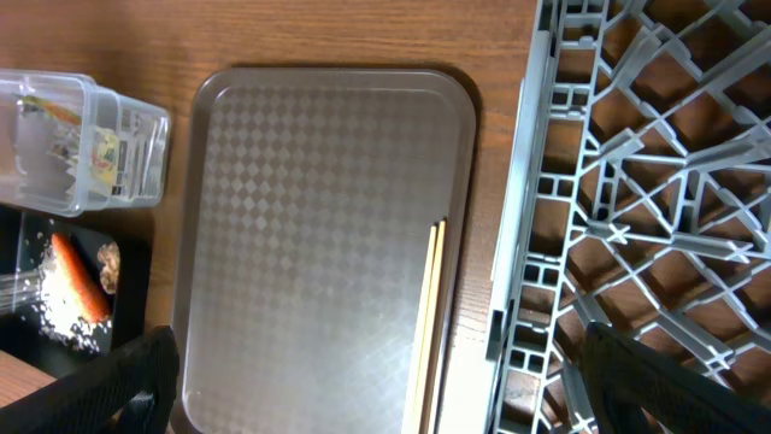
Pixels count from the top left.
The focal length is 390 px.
the chopstick at pixel <431, 275> separation from fingertips: 24.3 cm.
